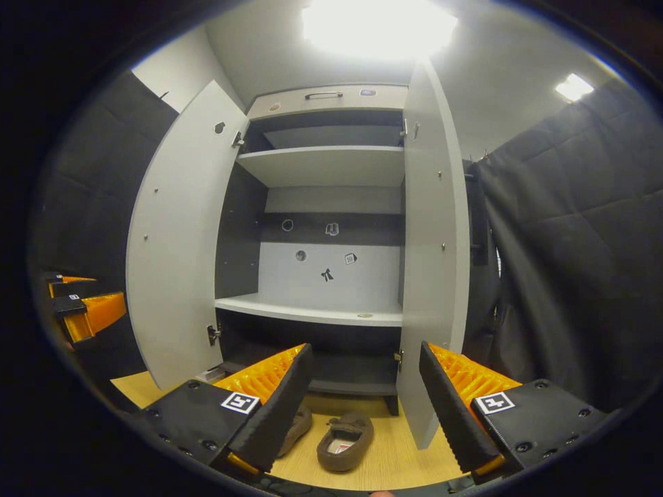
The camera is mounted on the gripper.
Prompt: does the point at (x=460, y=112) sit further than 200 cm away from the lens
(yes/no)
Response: no

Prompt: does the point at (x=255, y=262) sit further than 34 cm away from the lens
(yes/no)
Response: yes

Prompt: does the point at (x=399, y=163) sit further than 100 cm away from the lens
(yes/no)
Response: no

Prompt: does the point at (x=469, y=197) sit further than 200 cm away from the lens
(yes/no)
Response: no

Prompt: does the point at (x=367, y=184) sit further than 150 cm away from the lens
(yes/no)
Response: no

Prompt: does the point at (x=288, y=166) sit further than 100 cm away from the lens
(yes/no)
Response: no

